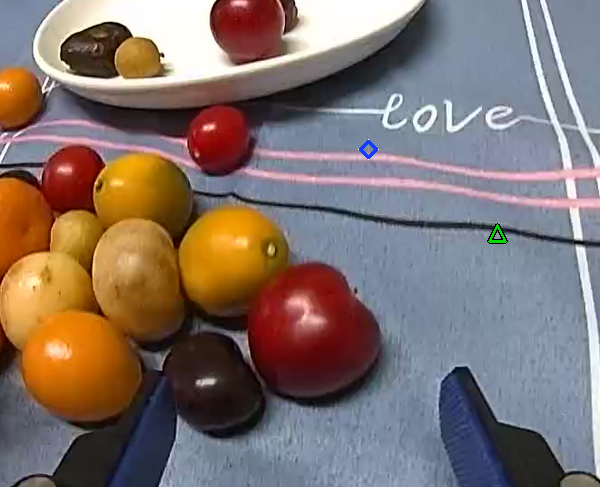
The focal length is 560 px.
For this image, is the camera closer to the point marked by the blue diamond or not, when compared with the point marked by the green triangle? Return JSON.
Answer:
{"estimate": false}
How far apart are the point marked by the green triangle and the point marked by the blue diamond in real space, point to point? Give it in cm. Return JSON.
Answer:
{"estimate_cm": 7.5}
